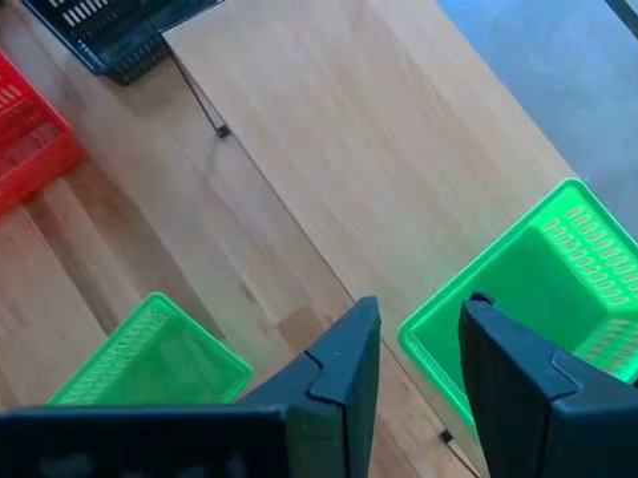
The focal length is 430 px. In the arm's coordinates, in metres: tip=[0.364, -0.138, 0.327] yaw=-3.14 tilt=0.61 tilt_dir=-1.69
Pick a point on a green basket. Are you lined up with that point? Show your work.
Green basket: at (569, 278)
Going straight down, the gripper lands at: (362, 338)
Gap right in the image ≈ 0.145 m
Gap up in the image ≈ 0.041 m
Image right, in the arm's axes = (cos(yaw), sin(yaw)) = (cos(-3.14), sin(-3.14)) = (-1.000, -0.002)
Image up, in the arm's axes = (-sin(yaw), cos(yaw)) = (0.002, -1.000)
Move = gap right × image right + gap up × image up = 0.145 × (-1.000, -0.002) + 0.041 × (0.002, -1.000) = (-0.145, -0.041) m
New position = tip + move = (0.364, -0.138) + (-0.145, -0.041) = (0.219, -0.179) m
Distance to move = √((-0.145)² + (-0.041)²) = 0.151 m
Lined up (within 0.02 m)? 0.151 ≥ 0.02, so no
